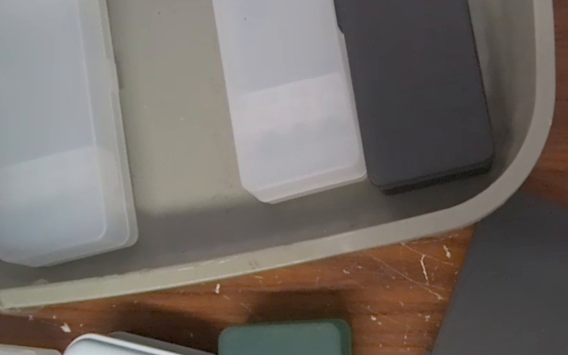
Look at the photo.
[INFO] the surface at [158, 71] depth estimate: 35 centimetres
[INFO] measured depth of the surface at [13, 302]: 26 centimetres
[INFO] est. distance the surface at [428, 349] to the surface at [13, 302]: 21 centimetres
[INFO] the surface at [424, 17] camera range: 25 centimetres
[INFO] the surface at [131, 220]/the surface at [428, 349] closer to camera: the surface at [428, 349]
